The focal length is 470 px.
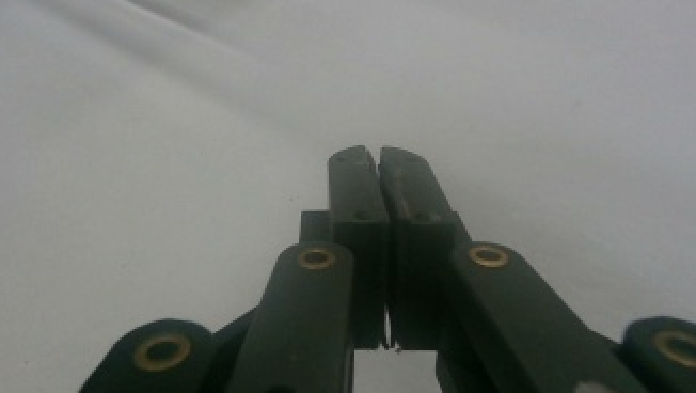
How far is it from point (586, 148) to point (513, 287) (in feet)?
0.428

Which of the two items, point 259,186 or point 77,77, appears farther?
point 77,77

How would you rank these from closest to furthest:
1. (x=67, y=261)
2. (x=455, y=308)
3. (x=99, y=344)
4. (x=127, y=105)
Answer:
1. (x=455, y=308)
2. (x=99, y=344)
3. (x=67, y=261)
4. (x=127, y=105)

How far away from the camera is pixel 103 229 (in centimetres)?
18.8

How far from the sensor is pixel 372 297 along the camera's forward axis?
0.084m

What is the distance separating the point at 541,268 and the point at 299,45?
0.508ft

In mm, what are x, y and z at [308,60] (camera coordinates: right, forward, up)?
(-19, 226, 66)

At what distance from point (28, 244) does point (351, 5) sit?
0.621 ft

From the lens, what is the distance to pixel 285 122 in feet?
0.675

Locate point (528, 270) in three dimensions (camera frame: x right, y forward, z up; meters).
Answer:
(0.028, 0.072, -0.011)

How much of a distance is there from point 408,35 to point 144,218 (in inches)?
5.83

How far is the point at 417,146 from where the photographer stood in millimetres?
188

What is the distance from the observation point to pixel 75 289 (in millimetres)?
174

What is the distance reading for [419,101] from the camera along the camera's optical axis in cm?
20.1

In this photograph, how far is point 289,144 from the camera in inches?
7.80

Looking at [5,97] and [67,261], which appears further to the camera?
[5,97]

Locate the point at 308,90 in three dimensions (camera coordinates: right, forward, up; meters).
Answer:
(-0.018, 0.214, 0.049)

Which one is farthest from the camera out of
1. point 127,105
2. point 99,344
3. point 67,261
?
point 127,105

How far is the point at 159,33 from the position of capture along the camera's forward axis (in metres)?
0.257

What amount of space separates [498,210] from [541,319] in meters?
0.110

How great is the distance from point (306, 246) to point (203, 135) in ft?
0.480

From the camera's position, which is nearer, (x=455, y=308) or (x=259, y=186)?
(x=455, y=308)

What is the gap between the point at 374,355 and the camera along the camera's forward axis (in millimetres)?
145
